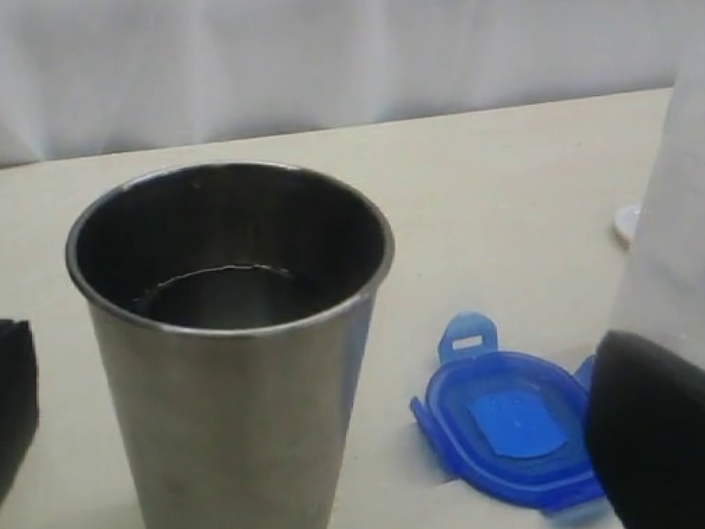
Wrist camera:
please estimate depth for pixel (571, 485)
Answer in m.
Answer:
0.300
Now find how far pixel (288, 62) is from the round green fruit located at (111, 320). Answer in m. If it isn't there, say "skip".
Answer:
skip
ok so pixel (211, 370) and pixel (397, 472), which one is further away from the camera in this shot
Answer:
pixel (397, 472)
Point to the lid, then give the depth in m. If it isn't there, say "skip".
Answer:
(513, 426), 0.327 m
